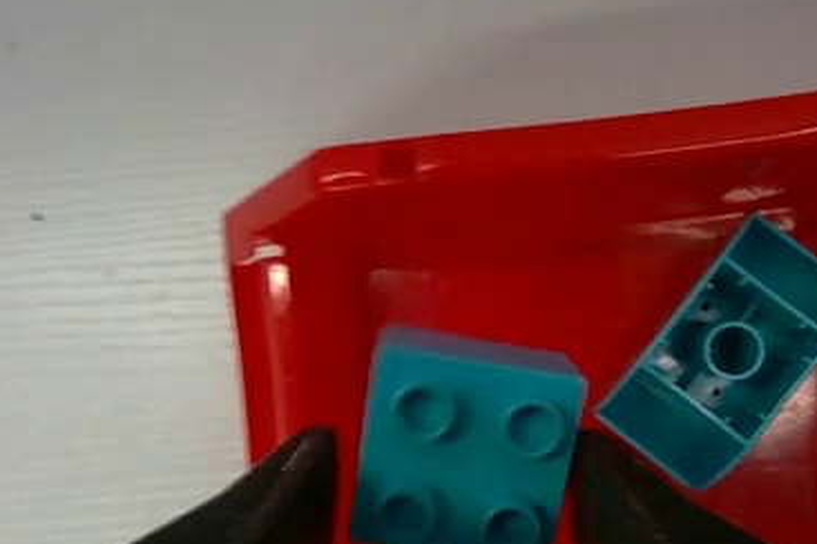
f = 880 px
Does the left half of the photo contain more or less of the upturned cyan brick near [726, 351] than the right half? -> Less
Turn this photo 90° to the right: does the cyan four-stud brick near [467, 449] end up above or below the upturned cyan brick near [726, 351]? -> Above
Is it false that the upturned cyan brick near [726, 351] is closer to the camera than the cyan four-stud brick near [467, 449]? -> Yes
